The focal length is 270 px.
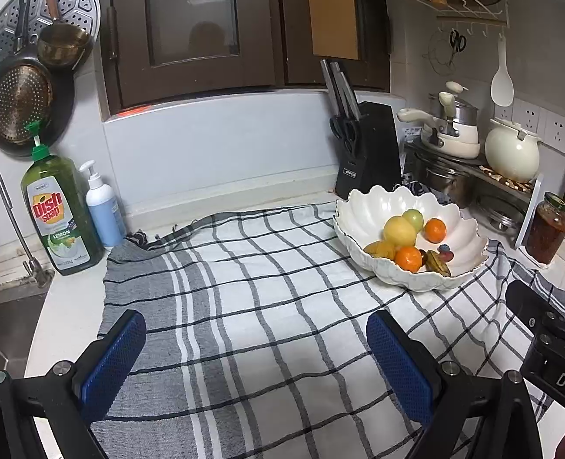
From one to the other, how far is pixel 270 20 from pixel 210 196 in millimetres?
448

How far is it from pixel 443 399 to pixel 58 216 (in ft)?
1.719

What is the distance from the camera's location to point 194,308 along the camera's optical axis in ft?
1.154

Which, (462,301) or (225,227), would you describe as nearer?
(462,301)

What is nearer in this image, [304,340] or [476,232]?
[304,340]

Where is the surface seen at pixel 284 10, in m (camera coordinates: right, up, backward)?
(0.021, 0.528, -0.486)

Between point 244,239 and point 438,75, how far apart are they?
0.730 metres

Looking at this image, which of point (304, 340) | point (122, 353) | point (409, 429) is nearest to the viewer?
point (122, 353)

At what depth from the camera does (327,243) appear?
1.593 feet

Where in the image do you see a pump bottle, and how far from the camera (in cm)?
(103,207), 41.3 cm

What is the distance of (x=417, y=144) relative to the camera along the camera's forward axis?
63.5 centimetres

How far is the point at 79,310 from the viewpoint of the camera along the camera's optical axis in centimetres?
32.8

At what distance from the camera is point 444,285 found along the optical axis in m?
0.326

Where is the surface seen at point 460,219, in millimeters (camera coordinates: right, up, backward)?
(358, 22, -448)

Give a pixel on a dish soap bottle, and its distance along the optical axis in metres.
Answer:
[57, 214], 0.340 metres

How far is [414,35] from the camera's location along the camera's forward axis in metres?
0.568

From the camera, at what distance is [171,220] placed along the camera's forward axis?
549mm

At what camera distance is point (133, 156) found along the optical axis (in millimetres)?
465

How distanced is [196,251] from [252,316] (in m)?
0.184
